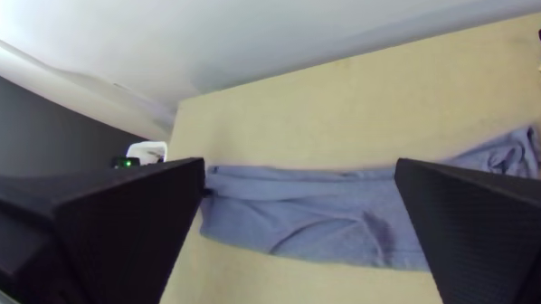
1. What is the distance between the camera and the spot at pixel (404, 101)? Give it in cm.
around 42.4 cm
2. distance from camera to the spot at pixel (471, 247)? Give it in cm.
around 6.2 cm
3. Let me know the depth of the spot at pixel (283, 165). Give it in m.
around 0.572 m
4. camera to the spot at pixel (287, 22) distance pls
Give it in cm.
around 58.4 cm
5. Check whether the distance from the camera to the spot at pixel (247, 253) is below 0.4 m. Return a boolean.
false
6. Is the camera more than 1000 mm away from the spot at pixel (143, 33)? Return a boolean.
false
